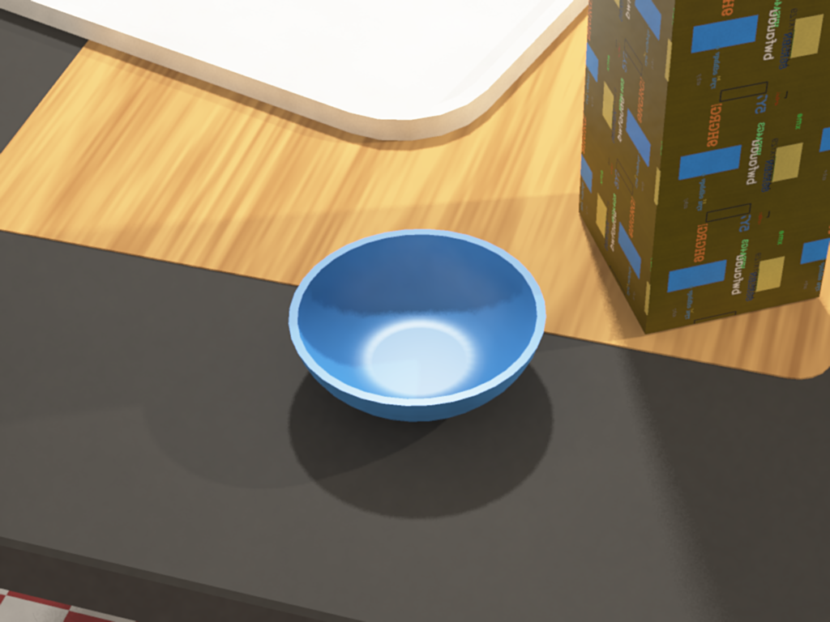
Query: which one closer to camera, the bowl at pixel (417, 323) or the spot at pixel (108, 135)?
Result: The bowl at pixel (417, 323).
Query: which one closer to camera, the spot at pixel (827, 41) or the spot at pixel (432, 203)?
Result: The spot at pixel (827, 41).
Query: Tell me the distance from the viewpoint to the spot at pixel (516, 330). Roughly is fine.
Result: 60 cm.
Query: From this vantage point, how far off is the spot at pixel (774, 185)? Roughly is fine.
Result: 59 cm.
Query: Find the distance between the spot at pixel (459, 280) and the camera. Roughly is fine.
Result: 62 cm.
